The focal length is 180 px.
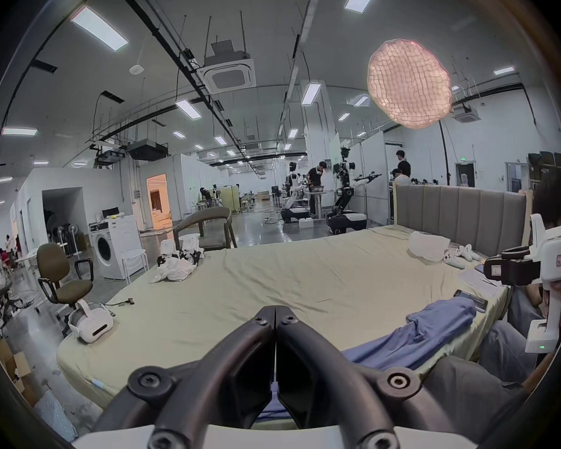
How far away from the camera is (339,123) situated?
7.528 m

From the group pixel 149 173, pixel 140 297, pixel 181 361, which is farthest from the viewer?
pixel 149 173

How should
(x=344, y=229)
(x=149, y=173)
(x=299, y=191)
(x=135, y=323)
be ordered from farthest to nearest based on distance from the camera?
1. (x=149, y=173)
2. (x=299, y=191)
3. (x=344, y=229)
4. (x=135, y=323)

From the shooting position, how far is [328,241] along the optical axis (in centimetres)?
121.4

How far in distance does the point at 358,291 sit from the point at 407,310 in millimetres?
199

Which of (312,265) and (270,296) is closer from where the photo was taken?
(270,296)

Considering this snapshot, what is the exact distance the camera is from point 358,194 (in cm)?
408.3

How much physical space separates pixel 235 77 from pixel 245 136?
5808mm

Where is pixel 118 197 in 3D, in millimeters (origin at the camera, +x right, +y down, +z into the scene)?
(-6703, -1169, 5364)

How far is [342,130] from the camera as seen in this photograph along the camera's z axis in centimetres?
775.8

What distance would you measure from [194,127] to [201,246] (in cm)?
754.9

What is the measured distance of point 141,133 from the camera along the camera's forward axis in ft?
17.590

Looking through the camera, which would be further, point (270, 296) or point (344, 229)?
point (344, 229)

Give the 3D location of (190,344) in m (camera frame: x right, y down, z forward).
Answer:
(-0.251, 0.339, 0.389)

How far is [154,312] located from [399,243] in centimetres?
133.3

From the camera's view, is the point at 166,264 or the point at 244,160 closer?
the point at 166,264

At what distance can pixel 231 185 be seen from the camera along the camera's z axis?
771.3 centimetres

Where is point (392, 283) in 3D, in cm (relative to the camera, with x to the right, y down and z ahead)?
(44.0, 22.7, 59.1)

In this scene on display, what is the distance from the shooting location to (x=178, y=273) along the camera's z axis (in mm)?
815

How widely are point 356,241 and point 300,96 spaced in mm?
7053

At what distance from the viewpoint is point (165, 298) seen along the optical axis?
0.634 meters

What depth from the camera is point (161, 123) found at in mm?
5910

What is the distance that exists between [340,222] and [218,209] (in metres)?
1.979
